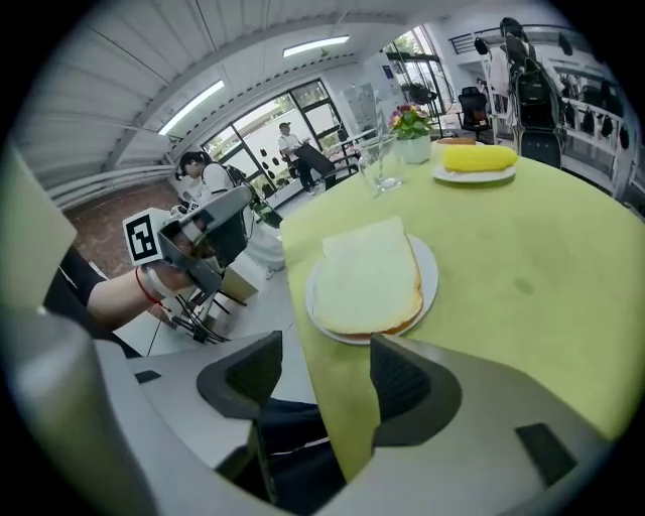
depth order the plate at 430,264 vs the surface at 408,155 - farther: The surface at 408,155
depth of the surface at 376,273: 16.5 centimetres
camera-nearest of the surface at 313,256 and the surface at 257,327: The surface at 313,256
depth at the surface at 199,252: 19.4 centimetres
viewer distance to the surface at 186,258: 17.5 centimetres
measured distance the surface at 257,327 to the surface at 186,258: 144.7 centimetres
